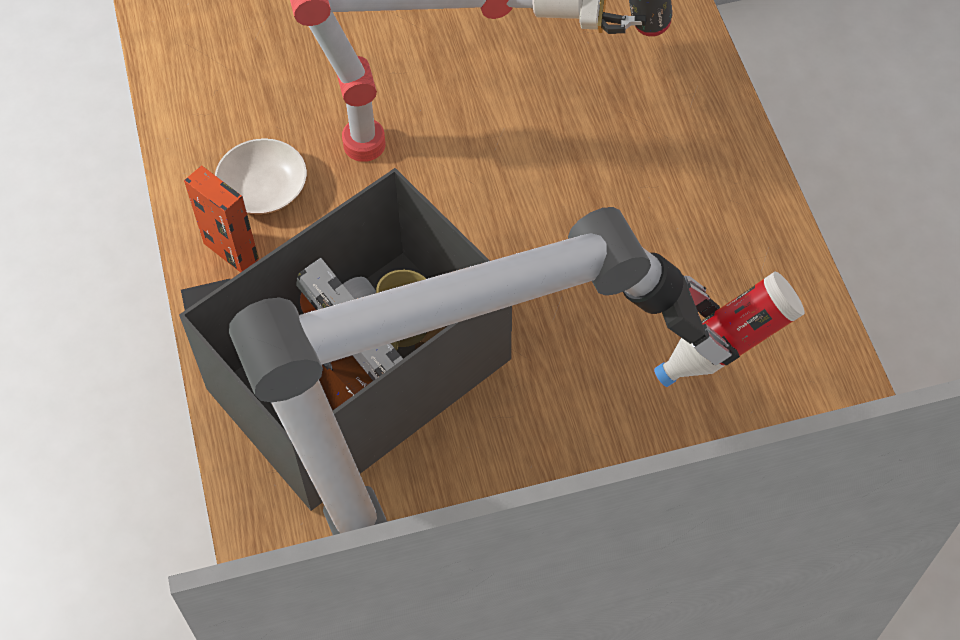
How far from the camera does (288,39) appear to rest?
2541 millimetres

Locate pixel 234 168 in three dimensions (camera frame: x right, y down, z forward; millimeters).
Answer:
(-400, -247, 2385)

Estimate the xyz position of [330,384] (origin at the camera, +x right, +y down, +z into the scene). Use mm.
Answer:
(-213, 92, 2082)

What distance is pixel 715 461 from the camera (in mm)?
1647

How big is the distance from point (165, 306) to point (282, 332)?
1.671m

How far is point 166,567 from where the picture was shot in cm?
274.6

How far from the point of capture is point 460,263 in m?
2.131

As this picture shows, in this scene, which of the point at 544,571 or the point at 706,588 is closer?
the point at 544,571

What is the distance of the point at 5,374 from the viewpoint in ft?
9.705

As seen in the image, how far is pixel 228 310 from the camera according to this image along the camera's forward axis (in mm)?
2076

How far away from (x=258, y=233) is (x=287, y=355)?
953 millimetres

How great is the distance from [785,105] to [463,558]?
6.218 ft

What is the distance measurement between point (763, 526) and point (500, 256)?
25.81 inches

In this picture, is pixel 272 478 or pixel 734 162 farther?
pixel 734 162

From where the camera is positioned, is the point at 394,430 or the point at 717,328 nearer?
the point at 717,328

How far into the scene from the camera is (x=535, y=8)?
229.8cm

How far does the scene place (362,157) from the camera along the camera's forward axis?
2391 mm
